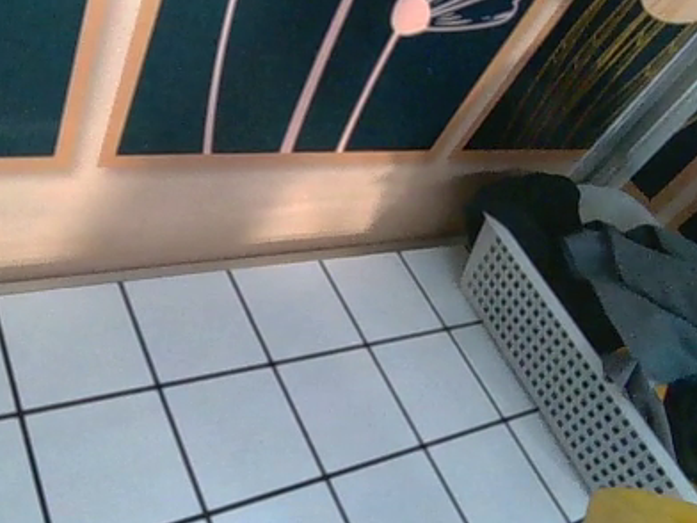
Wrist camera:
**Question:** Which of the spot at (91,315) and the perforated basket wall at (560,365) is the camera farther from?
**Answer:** The perforated basket wall at (560,365) sits farther back.

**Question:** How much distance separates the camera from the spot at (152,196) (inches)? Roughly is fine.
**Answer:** It's roughly 21 inches from the lens.

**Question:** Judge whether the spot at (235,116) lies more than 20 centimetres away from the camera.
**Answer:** Yes

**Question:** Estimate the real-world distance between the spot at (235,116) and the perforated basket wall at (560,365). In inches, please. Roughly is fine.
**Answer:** ~14 inches

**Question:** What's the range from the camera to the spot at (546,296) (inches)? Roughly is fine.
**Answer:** About 24 inches.

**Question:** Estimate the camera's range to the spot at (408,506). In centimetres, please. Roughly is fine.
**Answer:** Roughly 54 centimetres from the viewpoint.

